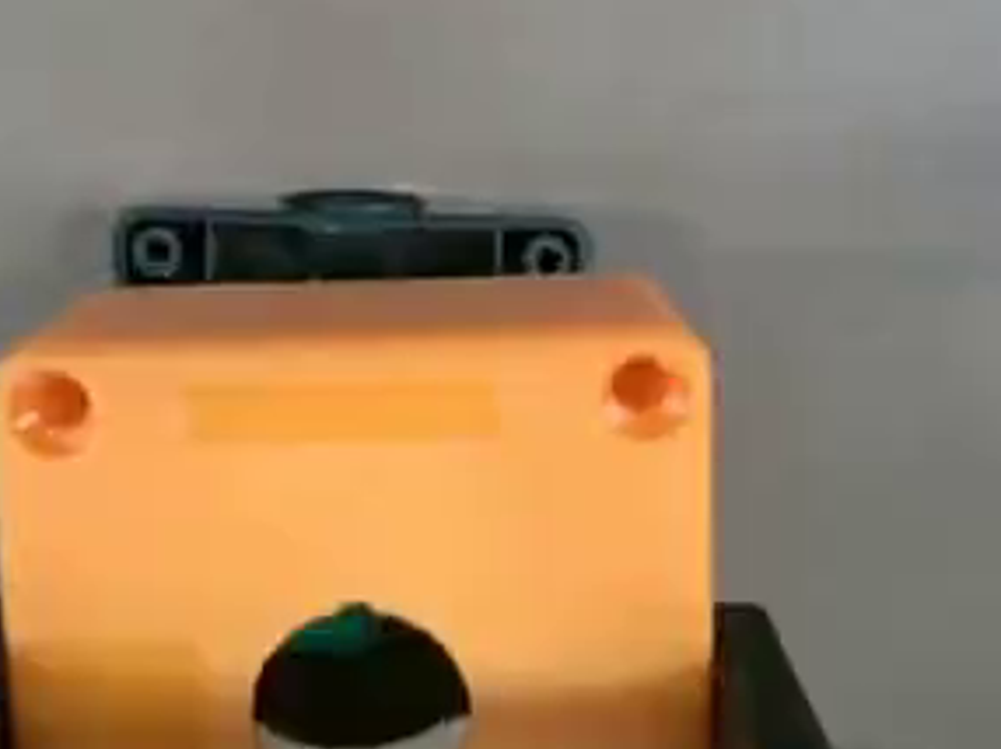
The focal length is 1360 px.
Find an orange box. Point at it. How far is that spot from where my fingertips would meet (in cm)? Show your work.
Where the fingertips would meet: pixel (378, 642), depth ≈ 15.6 cm
Orange box: pixel (470, 460), depth ≈ 13.2 cm
Forward = object depth − fingertip depth = 13.2 − 15.6 = -2.4 cm
Right of the fingertips ≈ 1.0 cm
Down from the fingertips ≈ -2.6 cm
Distance = √(forward² + right² + down²) = √((-2.4)² + 1.0² + (-2.6)²) = 3.7 cm
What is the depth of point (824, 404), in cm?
23.3
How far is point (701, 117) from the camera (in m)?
0.228
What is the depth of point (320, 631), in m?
0.185
